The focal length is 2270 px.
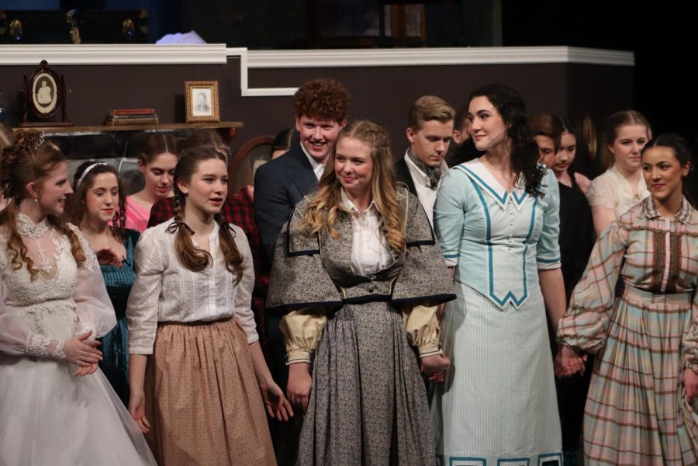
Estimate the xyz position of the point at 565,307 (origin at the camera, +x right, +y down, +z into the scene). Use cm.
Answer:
(86, 29, 895)

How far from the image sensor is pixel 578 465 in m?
9.70

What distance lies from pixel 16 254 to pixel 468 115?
2.07m

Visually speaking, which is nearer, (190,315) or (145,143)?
(190,315)

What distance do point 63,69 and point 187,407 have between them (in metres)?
5.81

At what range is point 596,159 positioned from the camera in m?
14.4

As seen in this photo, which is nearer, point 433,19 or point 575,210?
point 575,210

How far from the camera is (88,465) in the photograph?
725 centimetres

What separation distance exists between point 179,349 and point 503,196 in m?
1.40

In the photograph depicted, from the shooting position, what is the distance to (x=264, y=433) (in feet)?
25.9

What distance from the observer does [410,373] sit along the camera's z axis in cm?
789

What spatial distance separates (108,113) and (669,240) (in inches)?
225

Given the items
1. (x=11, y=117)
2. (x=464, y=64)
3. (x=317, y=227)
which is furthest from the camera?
(x=464, y=64)

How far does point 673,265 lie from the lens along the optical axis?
27.3ft

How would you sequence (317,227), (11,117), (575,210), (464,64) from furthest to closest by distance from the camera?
1. (464,64)
2. (11,117)
3. (575,210)
4. (317,227)

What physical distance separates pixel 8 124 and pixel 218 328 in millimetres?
5110

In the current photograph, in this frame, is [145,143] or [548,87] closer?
[145,143]

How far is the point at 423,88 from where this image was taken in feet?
50.1

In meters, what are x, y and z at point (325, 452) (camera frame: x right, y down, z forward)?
(-0.08, 0.75, 7.71)

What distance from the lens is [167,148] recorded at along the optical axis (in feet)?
33.2

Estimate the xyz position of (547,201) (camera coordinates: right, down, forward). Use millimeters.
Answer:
(754, -119, 8594)

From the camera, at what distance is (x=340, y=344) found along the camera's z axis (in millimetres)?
7797

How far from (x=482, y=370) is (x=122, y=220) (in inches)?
69.5
